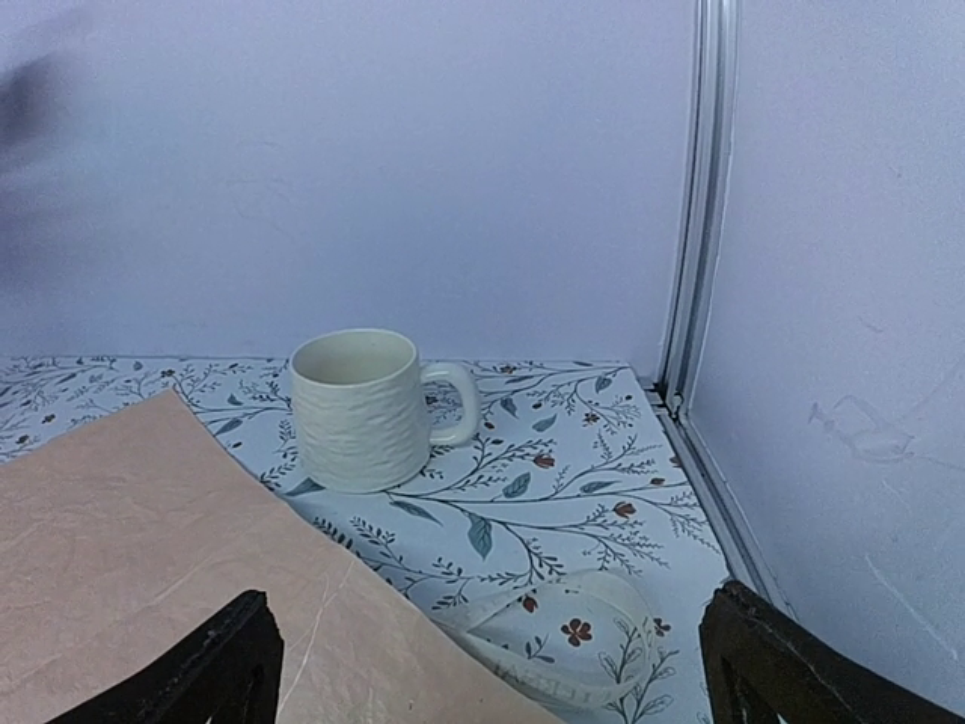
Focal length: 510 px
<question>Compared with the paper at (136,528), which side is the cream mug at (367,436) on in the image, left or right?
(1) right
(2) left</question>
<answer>(1) right</answer>
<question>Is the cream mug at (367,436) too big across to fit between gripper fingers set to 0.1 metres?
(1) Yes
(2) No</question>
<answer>(1) Yes</answer>
